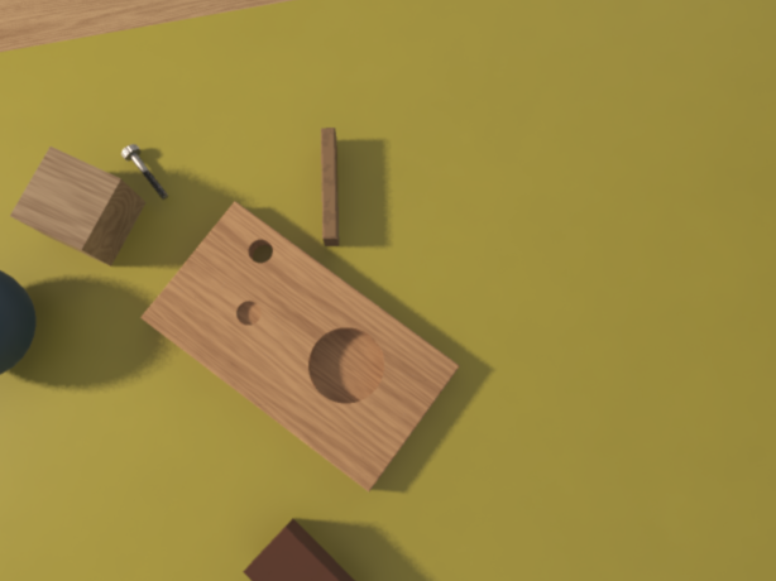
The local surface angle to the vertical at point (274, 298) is 90 deg.
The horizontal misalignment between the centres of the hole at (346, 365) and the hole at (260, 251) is 73 mm.
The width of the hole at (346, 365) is 38 mm.
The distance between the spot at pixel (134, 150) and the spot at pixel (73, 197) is 50 mm.
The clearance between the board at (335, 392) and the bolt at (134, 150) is 33 mm.
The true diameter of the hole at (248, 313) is 13 mm.
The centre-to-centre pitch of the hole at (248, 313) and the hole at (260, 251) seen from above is 32 mm.
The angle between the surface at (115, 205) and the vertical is 0 deg.
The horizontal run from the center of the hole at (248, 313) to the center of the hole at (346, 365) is 56 mm.
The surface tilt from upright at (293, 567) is 90 deg.
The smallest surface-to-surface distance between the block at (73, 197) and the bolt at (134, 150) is 7 mm.
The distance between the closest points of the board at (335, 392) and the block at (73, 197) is 34 mm.
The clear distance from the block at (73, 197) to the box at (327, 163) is 95 mm.
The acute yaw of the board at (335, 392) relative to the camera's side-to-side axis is 36 deg.
